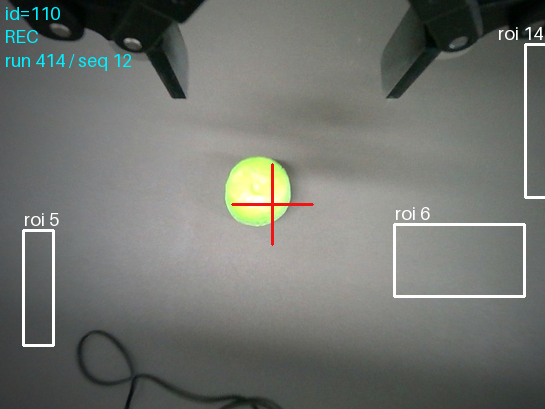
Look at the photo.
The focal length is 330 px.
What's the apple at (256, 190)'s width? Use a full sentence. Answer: In reality, the apple at (256, 190) is 6.7cm wide.
